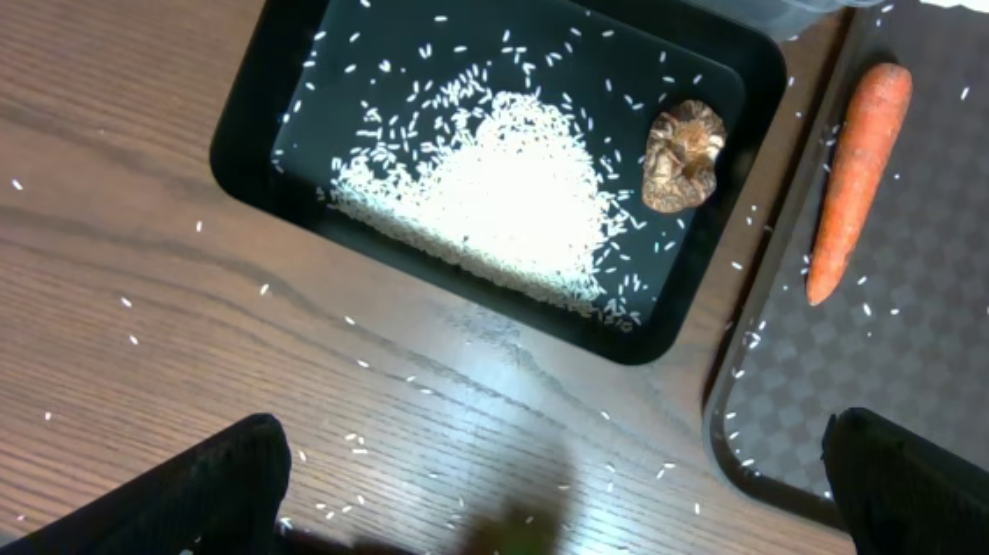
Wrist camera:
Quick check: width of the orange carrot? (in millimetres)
24 millimeters.

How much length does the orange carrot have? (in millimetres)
132 millimeters.

